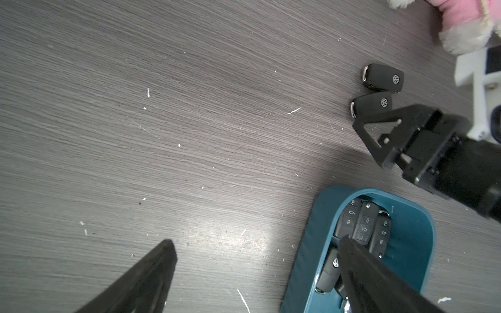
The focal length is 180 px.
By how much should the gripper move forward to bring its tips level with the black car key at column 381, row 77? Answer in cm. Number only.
21.6

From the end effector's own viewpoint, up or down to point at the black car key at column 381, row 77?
up

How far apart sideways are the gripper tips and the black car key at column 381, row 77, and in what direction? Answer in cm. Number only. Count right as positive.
19.0

